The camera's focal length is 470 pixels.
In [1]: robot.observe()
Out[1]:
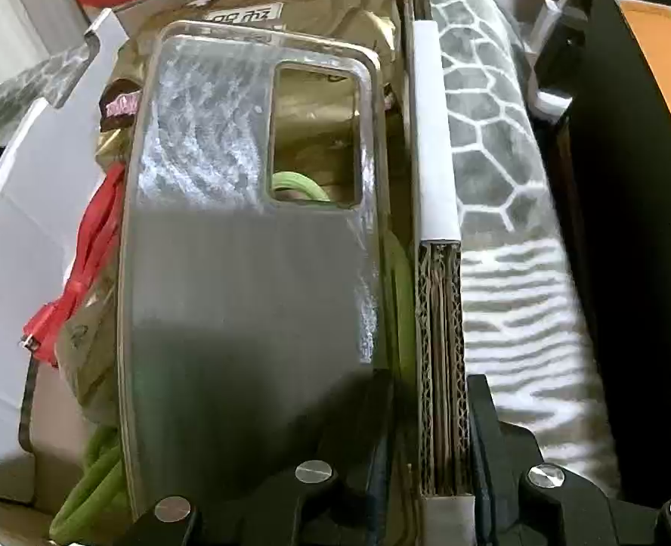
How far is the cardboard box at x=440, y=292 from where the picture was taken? I'd say 9.8 cm.
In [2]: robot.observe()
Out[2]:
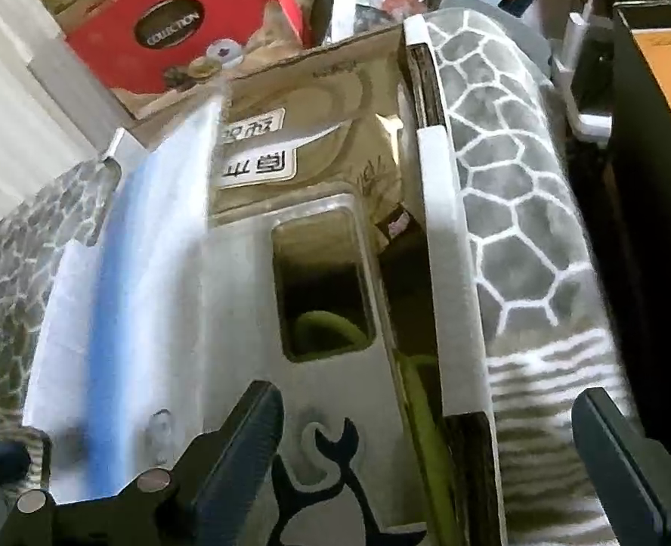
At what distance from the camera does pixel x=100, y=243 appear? Roughly 21.4 cm from the viewpoint.
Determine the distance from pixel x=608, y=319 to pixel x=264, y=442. Just about 12.9 cm.
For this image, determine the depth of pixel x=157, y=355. Depth: 14.9 cm.
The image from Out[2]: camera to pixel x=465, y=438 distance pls 9.8 cm or so.
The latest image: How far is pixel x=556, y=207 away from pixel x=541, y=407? Looks like 8.5 cm.
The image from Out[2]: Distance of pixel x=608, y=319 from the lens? Pixel x=608, y=319 sits about 15.0 cm away.
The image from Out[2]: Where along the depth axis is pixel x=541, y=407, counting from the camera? Maybe 14.4 cm.
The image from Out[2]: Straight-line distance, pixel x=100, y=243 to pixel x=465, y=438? They're about 19.6 cm apart.
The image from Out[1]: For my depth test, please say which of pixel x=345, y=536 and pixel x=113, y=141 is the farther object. Probably pixel x=113, y=141.
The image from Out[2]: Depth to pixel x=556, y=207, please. It's about 17.8 cm away.
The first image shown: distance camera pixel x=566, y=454 I'd estimate 12.3 cm.
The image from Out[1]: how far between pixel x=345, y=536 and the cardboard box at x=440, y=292 The distance is about 5.4 cm.
